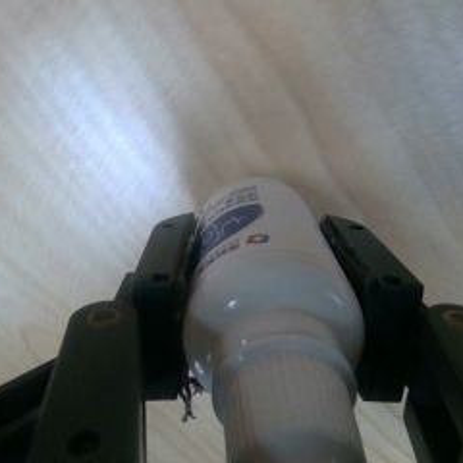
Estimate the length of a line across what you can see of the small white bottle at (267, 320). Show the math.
Physical size: about 3.1 cm
Opposite edges: (185, 321), (363, 319)
Apparent size = sqrt((363 - 185)^2 + (321 - 319)^2) = 178 px
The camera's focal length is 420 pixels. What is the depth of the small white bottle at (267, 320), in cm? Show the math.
Depth = focal length * physical size / apparent size = 420 * 3.1 / 178 = 7.3 cm
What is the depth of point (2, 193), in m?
0.12
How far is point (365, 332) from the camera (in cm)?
7.6
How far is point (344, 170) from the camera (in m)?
0.12
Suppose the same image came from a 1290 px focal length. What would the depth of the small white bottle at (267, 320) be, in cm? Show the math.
Depth = focal length * physical size / apparent size = 1290 * 3.1 / 178 = 22.5 cm
